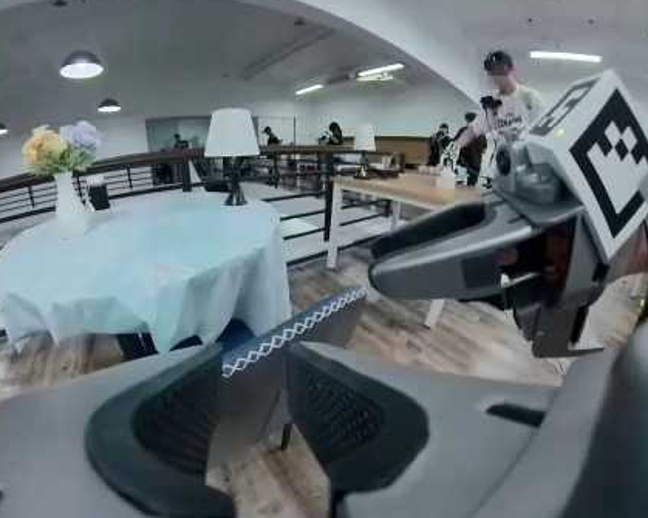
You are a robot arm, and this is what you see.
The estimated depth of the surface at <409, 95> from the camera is 4.7 metres.
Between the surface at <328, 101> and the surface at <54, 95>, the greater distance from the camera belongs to the surface at <328, 101>.
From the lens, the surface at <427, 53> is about 2.5 metres away.
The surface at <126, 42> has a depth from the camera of 1.9 metres.
